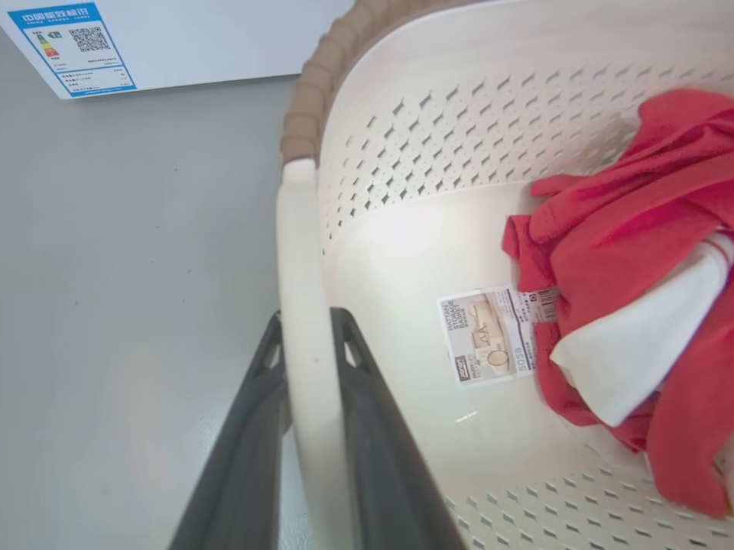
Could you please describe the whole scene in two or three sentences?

A white perforated basket with a brown wrapped section on its rim stands on a smooth grey surface, and a dark two-fingered gripper is positioned over the rim. Inside the basket are a crumpled red cloth, a white fabric item and a printed label. At the top left is part of a white object with a blue-bordered energy label bearing a QR code.

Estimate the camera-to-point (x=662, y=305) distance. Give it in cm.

About 17.9 cm.

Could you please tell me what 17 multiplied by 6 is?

It is 102.

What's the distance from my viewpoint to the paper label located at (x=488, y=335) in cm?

Its depth is about 25.1 cm.

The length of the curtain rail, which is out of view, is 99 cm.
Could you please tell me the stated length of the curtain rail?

99 cm

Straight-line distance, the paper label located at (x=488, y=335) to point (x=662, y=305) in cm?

9.3 cm or so.

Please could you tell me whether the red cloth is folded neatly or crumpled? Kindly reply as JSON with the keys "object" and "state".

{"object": "red cloth", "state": "crumpled"}

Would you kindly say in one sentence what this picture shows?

The picture shows a dark gripper at the rim of a white basket that holds some red and white fabric.

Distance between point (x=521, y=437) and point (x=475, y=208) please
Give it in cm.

Just about 14.5 cm.

